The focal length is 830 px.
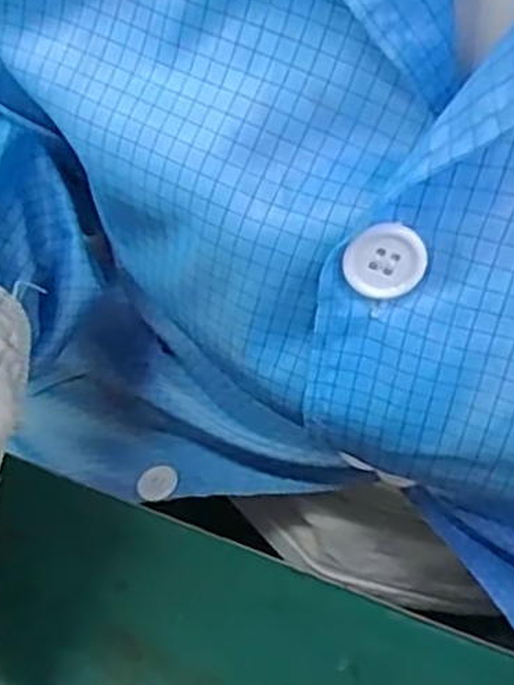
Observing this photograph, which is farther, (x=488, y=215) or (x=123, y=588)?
(x=123, y=588)

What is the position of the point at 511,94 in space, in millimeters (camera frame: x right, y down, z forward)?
(49, -48, 176)

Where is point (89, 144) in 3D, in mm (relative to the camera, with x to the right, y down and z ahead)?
(-48, -56, 239)

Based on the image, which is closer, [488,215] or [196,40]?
[488,215]

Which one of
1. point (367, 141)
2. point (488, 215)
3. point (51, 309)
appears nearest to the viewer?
point (488, 215)

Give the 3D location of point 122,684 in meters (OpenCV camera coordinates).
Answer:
(-0.037, 0.096, 0.222)

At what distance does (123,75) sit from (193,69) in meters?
0.020

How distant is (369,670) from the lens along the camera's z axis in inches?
8.84

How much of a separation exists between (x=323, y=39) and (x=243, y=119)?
0.027 meters

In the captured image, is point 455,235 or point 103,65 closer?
point 455,235

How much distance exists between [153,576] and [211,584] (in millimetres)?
18

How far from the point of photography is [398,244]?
0.214 m

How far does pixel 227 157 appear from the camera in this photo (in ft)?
0.741

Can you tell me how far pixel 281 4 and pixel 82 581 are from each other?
16.7cm

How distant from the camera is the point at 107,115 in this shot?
23.6 cm

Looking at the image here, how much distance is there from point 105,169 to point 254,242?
5.0cm

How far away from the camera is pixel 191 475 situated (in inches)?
14.95

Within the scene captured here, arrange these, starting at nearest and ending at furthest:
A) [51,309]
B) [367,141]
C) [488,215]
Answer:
1. [488,215]
2. [367,141]
3. [51,309]

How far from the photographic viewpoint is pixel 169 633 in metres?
0.232

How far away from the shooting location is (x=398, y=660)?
8.90 inches

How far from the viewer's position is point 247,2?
22.2 cm

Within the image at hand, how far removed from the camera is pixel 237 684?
0.225 metres

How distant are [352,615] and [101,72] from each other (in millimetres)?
169
